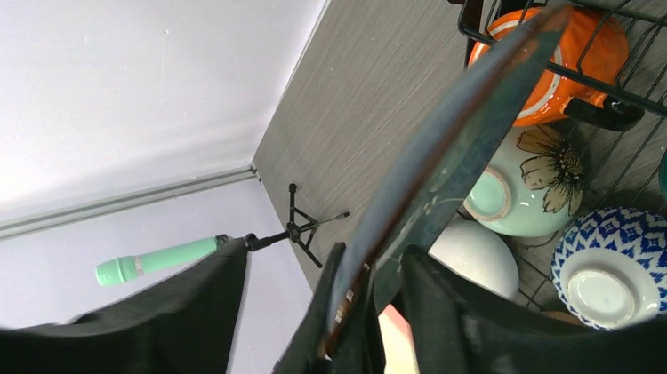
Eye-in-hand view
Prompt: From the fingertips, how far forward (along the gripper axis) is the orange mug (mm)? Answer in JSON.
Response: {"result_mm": 142}

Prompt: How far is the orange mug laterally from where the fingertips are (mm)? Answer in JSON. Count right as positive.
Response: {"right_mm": 161}

